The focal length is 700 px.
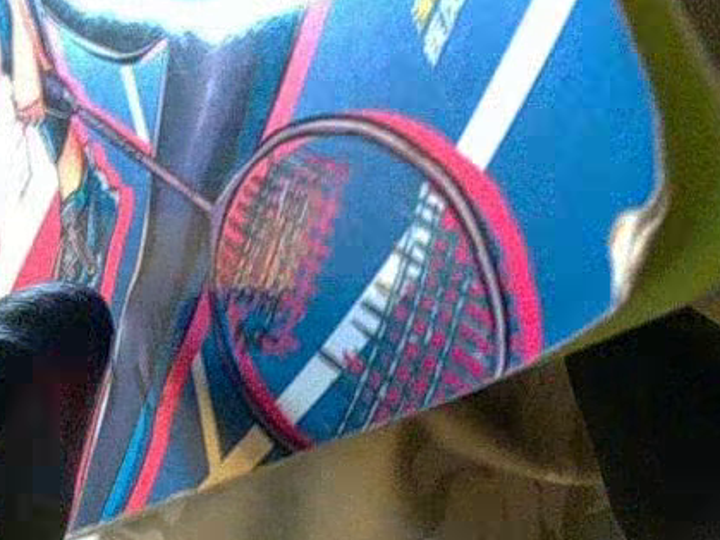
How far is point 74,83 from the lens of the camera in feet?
0.419

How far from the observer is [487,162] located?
65mm

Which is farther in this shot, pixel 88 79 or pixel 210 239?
pixel 88 79

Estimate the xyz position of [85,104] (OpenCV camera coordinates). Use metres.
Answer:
(-0.052, -0.031, 0.126)

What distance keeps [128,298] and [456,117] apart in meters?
0.073

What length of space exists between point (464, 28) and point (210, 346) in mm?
59

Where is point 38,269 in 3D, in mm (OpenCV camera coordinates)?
(-69, 0, 142)

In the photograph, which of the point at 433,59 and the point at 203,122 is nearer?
the point at 433,59

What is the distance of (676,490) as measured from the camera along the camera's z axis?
0.245 ft

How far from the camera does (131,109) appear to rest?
11.4 cm

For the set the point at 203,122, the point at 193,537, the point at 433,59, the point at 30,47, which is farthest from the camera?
the point at 30,47

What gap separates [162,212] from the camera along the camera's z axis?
0.110m

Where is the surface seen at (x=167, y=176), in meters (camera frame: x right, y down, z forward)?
(-0.031, -0.015, 0.108)

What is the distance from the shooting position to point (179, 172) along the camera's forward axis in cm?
10.6

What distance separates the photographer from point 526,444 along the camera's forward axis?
10.4 cm

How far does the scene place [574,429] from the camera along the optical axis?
10.5cm

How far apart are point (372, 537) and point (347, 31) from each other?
7.5 cm

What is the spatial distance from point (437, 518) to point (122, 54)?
0.092 m

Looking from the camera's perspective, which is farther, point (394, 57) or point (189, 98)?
point (189, 98)

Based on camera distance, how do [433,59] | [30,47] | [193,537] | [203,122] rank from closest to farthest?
[433,59], [203,122], [193,537], [30,47]

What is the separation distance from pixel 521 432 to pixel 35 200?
4.35 inches

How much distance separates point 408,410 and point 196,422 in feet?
0.141

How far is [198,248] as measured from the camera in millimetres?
103
